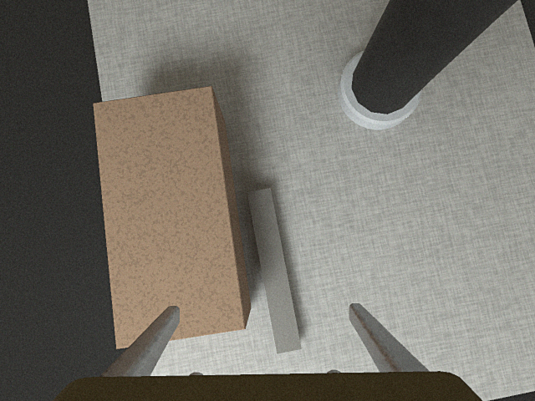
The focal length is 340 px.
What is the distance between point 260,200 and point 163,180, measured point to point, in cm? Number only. 10.8
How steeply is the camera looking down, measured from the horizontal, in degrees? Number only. 83
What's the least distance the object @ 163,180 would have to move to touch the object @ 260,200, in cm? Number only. 1.4
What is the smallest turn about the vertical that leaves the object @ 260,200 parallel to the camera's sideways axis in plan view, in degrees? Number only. 79
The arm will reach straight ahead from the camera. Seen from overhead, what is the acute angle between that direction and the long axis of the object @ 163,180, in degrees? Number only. 6
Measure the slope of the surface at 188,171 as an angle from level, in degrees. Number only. 0
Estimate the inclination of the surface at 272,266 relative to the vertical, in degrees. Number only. 90
